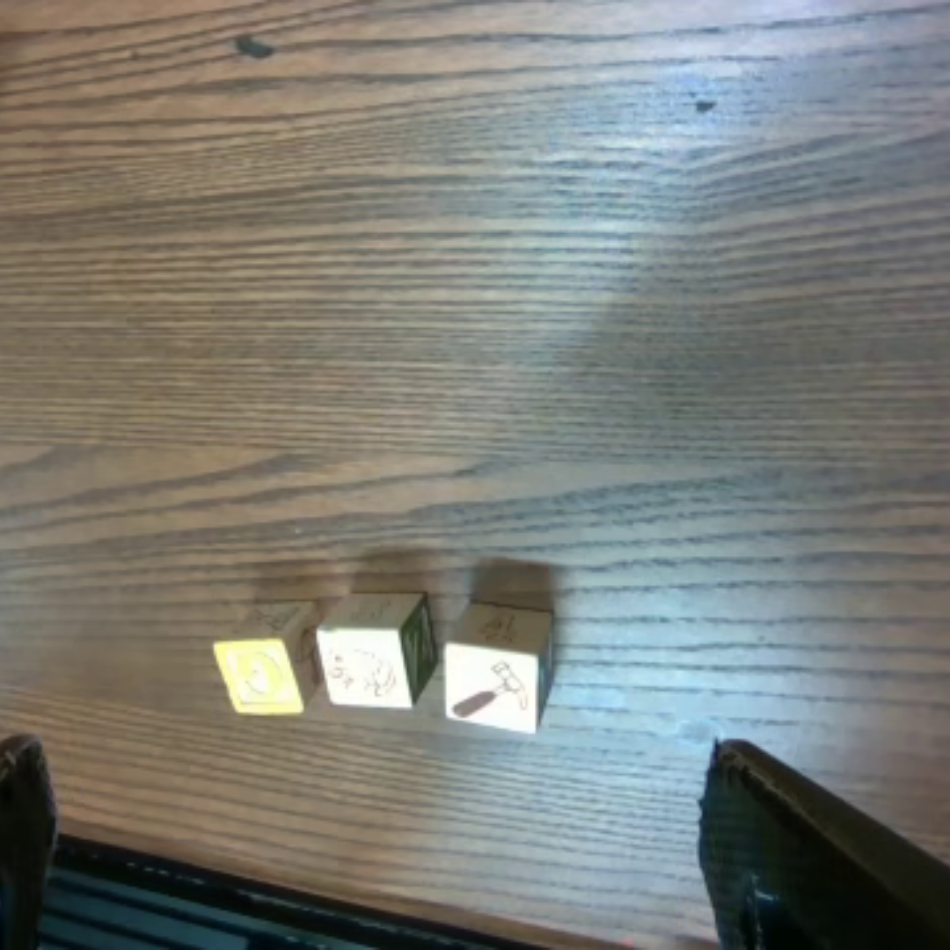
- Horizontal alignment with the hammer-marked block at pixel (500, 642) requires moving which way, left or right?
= right
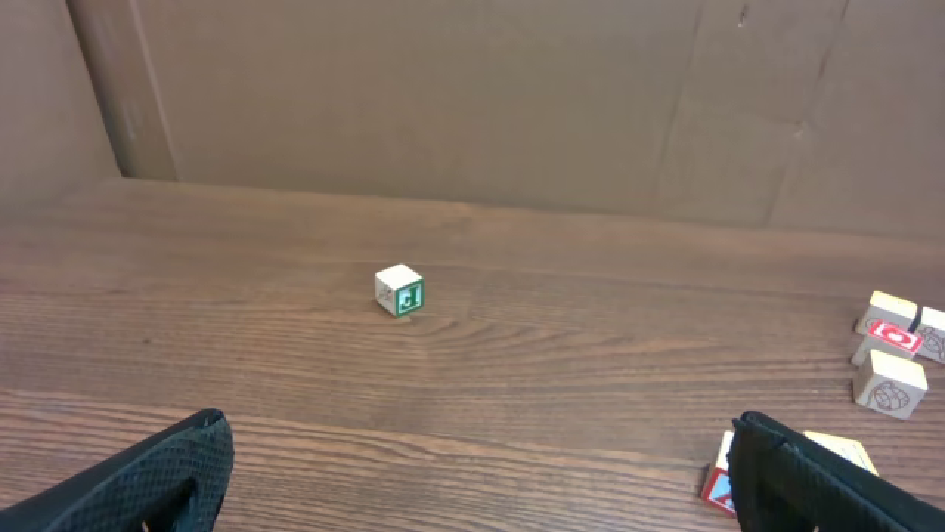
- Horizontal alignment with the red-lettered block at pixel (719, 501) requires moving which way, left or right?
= right
